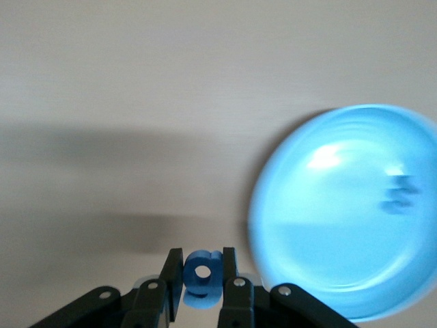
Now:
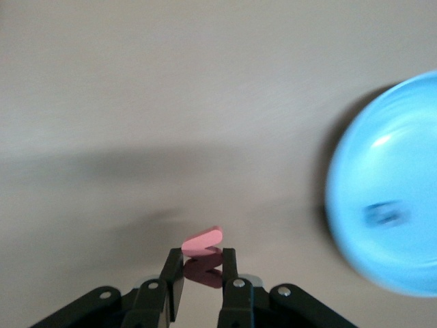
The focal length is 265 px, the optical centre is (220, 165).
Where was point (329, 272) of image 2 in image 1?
hidden
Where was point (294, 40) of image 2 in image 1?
[249, 42]
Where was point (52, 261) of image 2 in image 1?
out of view
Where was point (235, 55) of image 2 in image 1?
[184, 42]
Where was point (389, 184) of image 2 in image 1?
[314, 207]
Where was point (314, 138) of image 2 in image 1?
[250, 146]
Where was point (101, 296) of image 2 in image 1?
on the gripper
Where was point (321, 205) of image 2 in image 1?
[245, 216]
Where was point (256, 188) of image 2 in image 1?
[180, 187]
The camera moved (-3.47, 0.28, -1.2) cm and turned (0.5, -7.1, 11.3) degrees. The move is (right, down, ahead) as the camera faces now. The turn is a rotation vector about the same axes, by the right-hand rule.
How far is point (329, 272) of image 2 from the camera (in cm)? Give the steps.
Same point in image 1: hidden, so can't triangulate
Depth by eye ≈ 25.6 cm
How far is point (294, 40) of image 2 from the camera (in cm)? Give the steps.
Same point in image 1: (249, 42)
Lens distortion: small
With the camera's turn undone = (249, 42) rotated by (-0.5, 7.1, -11.3) degrees = (257, 36)
Disparity in x = 257 - 294 = -37 px
Pixels from centre = 257 - 220 = 37 px
Depth = (focal length * move right - pixels from centre * move ahead) / disparity = (265 * (-3.47) - 37 * (-1.2)) / (-37) = (-919.55 - (-44.4)) / (-37) = -875.15 / (-37) = 23.7 cm
